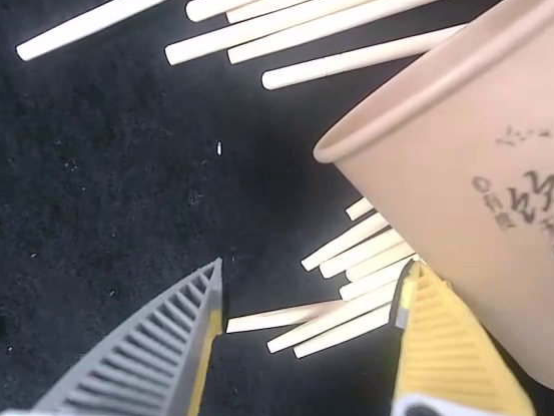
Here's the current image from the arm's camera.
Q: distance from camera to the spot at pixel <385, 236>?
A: 156mm
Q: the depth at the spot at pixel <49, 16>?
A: 149mm
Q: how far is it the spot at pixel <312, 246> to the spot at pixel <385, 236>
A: 25mm
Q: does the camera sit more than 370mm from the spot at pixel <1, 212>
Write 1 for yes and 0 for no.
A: 0
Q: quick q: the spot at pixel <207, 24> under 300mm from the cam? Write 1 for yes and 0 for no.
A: 1
